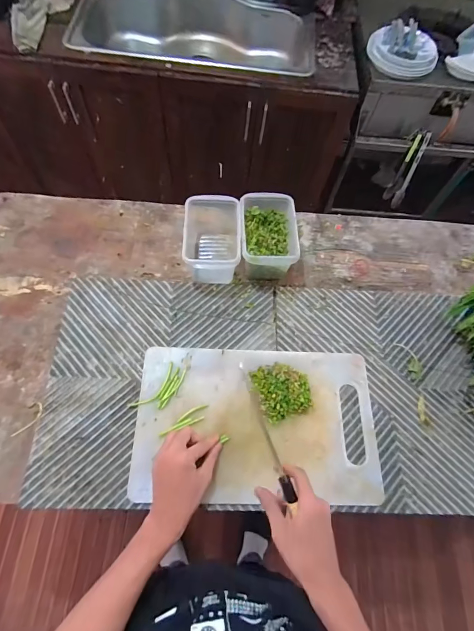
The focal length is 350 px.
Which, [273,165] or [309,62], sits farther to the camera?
[273,165]

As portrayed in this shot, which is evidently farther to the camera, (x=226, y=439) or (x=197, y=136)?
(x=197, y=136)

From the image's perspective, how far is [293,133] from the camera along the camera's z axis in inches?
48.47

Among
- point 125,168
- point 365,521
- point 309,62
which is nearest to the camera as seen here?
point 309,62

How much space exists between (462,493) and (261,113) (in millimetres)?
1215

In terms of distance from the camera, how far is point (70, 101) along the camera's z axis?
125.3 cm

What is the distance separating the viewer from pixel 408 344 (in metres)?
0.672

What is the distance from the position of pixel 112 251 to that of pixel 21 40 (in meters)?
0.955

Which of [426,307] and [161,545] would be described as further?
[426,307]

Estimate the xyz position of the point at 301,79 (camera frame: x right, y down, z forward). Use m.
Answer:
(0.207, -0.762, 1.143)

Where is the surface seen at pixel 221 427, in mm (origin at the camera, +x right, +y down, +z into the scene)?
(-25, 187, 588)

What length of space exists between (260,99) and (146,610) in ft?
4.374

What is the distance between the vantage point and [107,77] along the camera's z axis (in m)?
1.195

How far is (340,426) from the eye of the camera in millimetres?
600

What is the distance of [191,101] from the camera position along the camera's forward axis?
125.0 centimetres

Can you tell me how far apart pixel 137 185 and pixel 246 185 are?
19.65 inches

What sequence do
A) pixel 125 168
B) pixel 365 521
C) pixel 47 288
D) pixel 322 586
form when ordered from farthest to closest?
pixel 125 168, pixel 365 521, pixel 47 288, pixel 322 586

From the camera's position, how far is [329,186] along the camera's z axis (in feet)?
5.014

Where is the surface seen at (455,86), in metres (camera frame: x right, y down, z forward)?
(0.708, -0.740, 1.145)

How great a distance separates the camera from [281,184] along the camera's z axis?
1394 millimetres

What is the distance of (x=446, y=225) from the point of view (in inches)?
32.24

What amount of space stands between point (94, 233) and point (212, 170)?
2.845ft

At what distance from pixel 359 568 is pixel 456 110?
1626 millimetres
